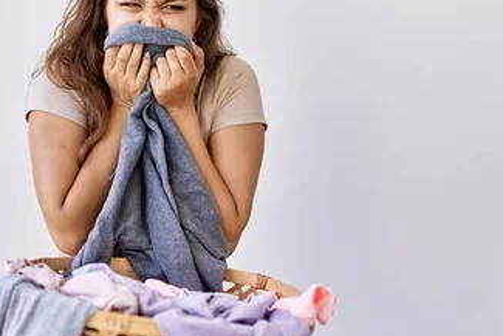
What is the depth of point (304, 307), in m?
0.676
